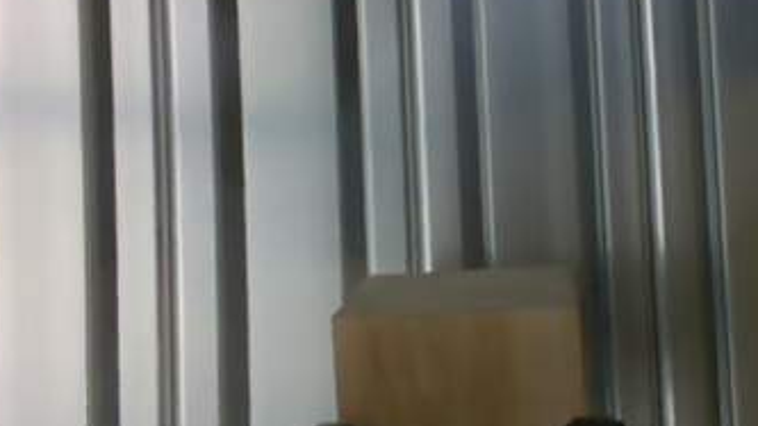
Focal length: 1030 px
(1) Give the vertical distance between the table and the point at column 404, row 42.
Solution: 0.000 metres.
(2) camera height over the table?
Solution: 0.341 metres.
